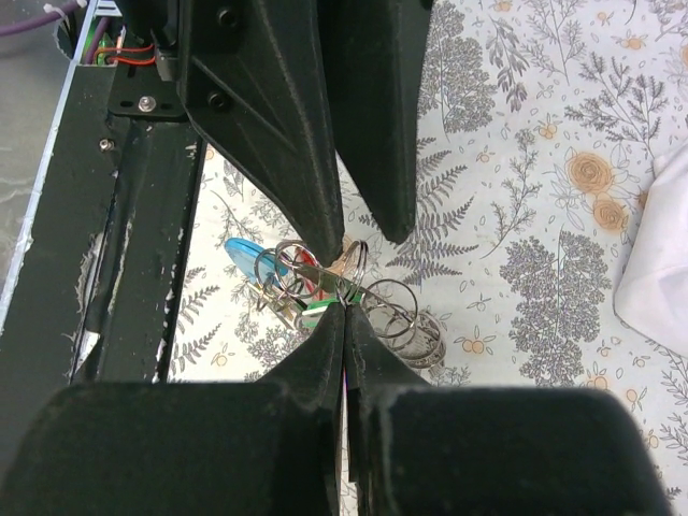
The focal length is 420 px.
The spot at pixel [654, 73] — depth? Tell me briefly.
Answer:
Roughly 0.394 meters.
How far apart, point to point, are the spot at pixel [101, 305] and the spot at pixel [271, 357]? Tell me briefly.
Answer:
Close to 0.137 meters.
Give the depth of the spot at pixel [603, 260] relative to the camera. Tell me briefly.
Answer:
0.340 meters, roughly.
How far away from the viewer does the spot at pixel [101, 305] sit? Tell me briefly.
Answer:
Depth: 0.318 meters.
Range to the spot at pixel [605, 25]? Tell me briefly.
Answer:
0.409 meters or so.
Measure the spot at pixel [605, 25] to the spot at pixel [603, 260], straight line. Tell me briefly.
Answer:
Roughly 0.246 meters.
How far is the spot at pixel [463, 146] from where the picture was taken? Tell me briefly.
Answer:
Approximately 0.366 meters.
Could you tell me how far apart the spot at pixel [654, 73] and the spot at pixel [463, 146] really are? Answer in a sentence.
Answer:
My estimate is 0.206 meters.
